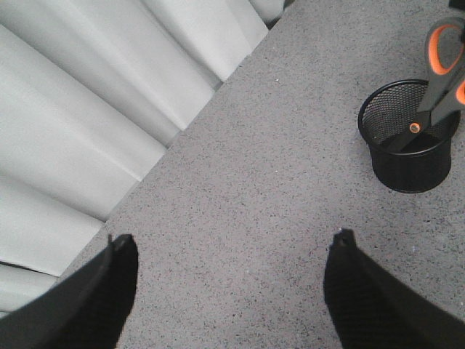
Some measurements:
### Is the target, the scissors, left or right of where the fingers are?
right

### What is the depth gap between the gripper fingertips and the scissors, along the approach direction only (cm)? Digits only.
22.8

